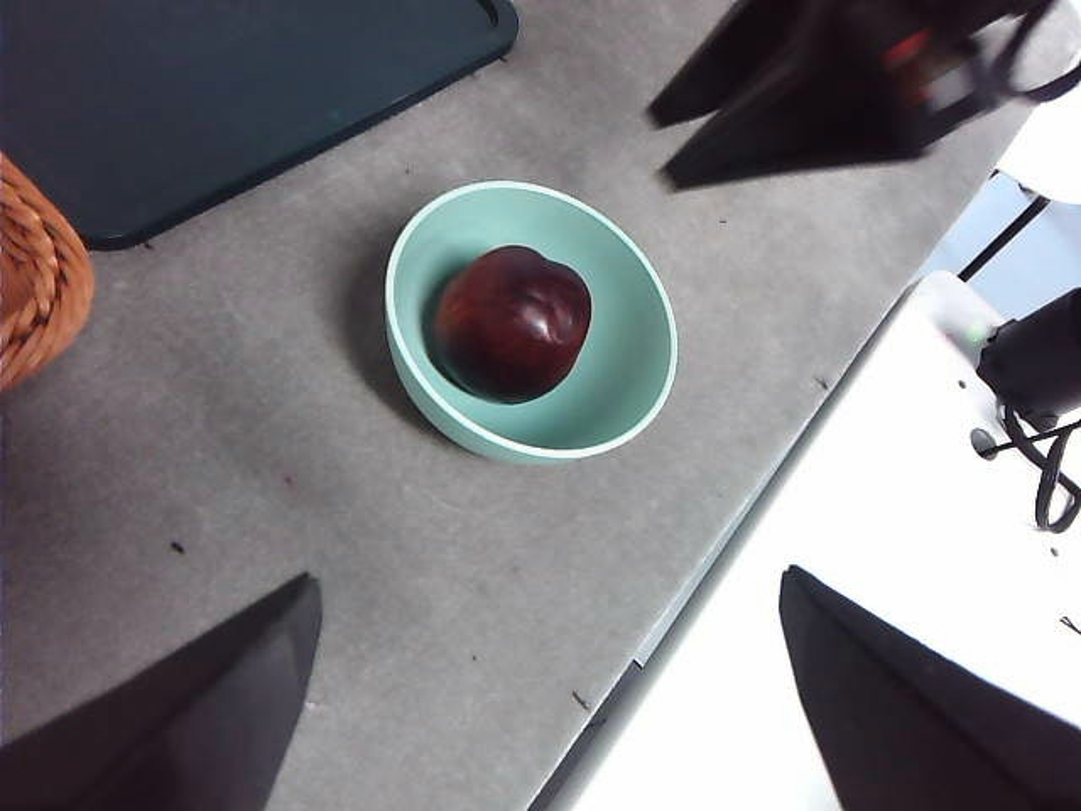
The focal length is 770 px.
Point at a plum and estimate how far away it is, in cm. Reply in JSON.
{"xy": [516, 321], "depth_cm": 28.8}
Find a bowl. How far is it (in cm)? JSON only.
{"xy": [629, 347], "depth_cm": 33.5}
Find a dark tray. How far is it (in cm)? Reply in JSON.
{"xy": [220, 87], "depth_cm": 33.9}
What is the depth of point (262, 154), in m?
0.33
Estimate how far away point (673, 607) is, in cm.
33.4
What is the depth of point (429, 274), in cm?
32.8
